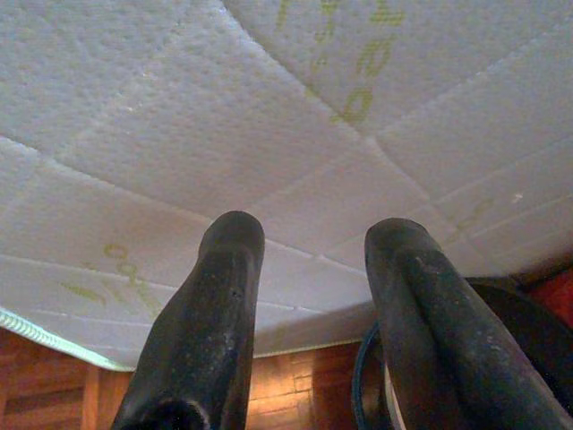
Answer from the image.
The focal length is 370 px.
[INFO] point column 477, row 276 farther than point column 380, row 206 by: 9 in
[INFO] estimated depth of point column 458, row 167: 9 in
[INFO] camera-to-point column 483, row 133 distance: 8 in
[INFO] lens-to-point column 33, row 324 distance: 14 in
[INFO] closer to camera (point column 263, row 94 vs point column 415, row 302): point column 415, row 302
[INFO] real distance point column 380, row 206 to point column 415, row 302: 7 in
